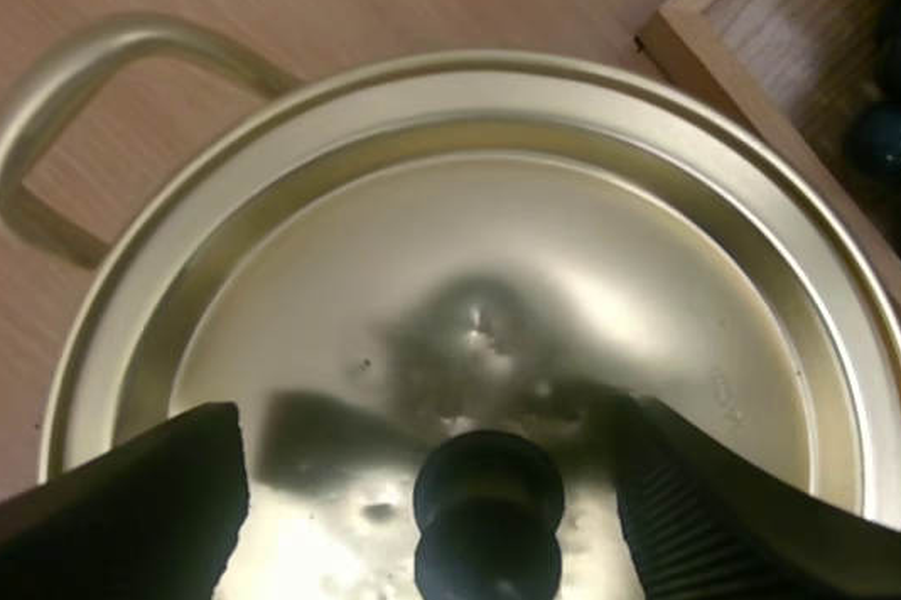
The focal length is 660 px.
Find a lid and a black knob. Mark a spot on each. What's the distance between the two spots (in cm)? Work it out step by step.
Lid: pixel (444, 238), depth ≈ 12.7 cm
Black knob: pixel (488, 503), depth ≈ 10.2 cm
Difference across the image ≈ 4.4 cm
Depth difference = 12.7 - 10.2 = 2.5 cm
Total distance = sqrt(difference across the image^2 + depth difference^2) = sqrt(4.4^2 + 2.5^2) = 5.1 cm
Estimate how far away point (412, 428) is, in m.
0.13
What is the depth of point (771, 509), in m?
0.07
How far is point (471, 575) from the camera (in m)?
0.10
